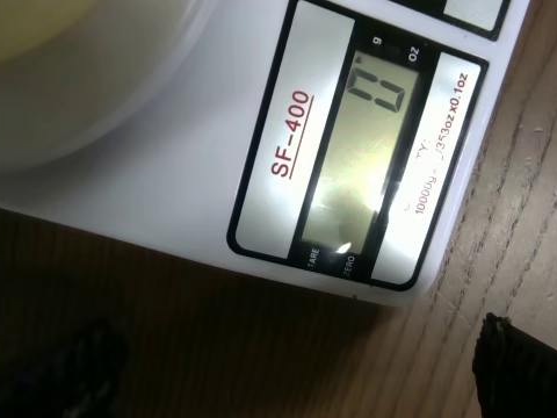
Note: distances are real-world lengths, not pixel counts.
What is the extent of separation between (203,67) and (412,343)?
0.11 metres

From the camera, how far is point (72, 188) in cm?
10.0

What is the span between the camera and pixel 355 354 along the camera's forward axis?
128 millimetres

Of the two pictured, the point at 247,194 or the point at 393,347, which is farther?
the point at 393,347

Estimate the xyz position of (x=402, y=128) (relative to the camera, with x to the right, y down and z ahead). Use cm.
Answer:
(3.4, -2.2, 10.0)

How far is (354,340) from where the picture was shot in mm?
127

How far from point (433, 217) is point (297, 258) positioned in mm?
40

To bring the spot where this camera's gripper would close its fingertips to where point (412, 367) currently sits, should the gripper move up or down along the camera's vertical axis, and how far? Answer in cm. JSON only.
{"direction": "down", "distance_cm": 2.1}

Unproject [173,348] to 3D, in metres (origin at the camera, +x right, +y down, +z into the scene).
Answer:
(-0.035, 0.047, 0.130)

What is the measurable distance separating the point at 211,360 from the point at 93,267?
50 mm

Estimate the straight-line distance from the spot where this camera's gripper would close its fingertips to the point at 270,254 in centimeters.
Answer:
2.4

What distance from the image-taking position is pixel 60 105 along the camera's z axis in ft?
0.28

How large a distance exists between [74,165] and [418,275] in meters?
0.10

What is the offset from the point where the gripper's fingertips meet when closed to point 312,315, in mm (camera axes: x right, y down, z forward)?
(6, 2, 31)

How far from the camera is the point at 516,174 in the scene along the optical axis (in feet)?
0.39

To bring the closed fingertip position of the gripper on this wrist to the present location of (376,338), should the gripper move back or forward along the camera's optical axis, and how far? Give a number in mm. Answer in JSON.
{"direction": "forward", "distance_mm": 32}

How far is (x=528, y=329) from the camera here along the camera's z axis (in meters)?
0.12

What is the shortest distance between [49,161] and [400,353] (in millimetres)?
121

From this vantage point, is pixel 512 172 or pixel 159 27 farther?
pixel 512 172

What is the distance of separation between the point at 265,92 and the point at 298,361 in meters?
0.09

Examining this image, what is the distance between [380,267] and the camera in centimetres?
10.6

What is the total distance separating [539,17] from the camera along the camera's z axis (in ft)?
0.36

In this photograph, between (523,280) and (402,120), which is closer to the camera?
(402,120)

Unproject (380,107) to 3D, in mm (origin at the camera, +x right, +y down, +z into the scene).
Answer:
(27, -27, 99)

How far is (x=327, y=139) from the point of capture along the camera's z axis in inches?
3.90
